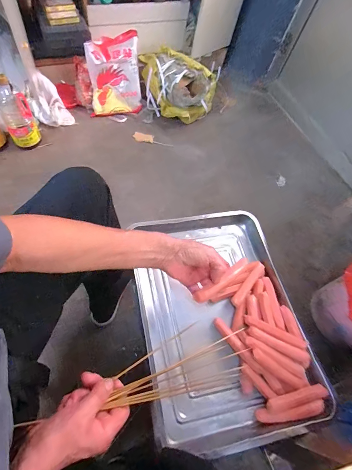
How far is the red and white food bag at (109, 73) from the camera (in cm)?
114.3
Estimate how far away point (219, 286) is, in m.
0.415
